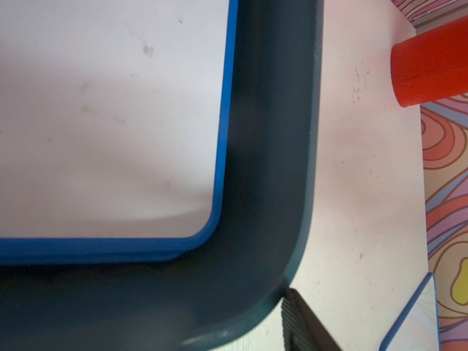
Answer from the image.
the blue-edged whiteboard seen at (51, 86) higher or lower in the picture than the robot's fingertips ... higher
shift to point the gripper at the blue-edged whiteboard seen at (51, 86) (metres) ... left 0.068; up 0.075
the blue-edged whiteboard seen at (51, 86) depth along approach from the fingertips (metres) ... 0.048
